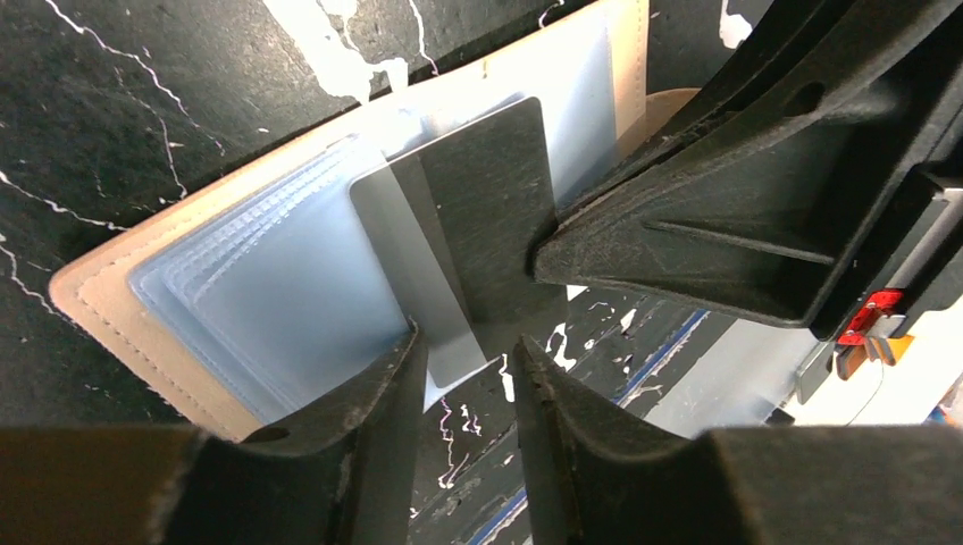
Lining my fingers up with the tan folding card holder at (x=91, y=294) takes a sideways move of 72 mm left.
